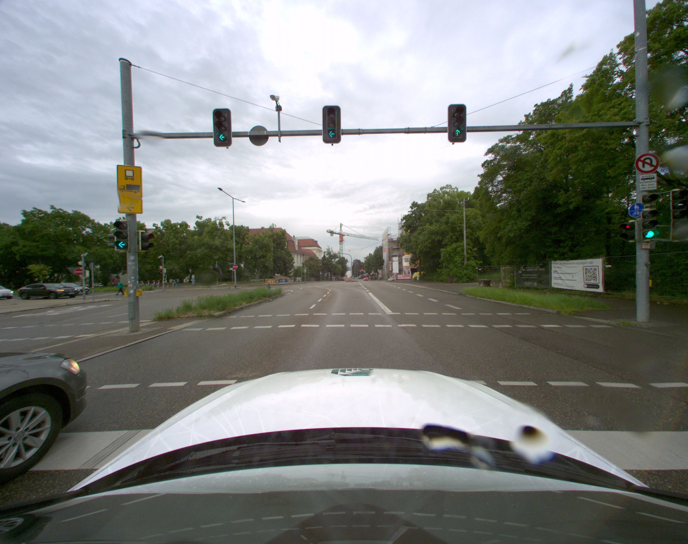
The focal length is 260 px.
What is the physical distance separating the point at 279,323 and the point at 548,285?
58.7 ft

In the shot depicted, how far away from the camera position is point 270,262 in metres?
53.1

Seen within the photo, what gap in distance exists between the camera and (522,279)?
19578 millimetres

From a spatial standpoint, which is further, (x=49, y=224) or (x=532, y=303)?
(x=49, y=224)

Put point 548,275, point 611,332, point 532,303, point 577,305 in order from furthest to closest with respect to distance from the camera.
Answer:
point 548,275
point 532,303
point 577,305
point 611,332

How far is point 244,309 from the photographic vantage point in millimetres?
12235

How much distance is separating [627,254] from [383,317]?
1681 cm

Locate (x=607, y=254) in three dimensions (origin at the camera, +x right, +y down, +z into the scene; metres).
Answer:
(15.93, -0.99, 15.82)

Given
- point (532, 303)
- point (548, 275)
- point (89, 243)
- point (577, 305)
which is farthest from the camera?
point (89, 243)

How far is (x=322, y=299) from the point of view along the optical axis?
51.6 feet

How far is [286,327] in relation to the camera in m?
7.25

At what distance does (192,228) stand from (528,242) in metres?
61.6

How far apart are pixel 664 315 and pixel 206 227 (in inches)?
2280

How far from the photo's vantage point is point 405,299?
14627 millimetres

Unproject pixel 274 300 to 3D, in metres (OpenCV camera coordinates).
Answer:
(-4.57, 1.82, 15.89)

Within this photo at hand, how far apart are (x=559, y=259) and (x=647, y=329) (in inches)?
440

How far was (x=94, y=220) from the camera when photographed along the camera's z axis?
1862 inches

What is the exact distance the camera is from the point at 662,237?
7464mm

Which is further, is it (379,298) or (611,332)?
(379,298)

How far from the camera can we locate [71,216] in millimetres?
43694

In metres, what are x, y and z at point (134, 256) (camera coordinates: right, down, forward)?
(-39.86, -2.60, 47.82)

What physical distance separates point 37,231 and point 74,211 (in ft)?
26.7

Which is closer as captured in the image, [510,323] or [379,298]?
[510,323]
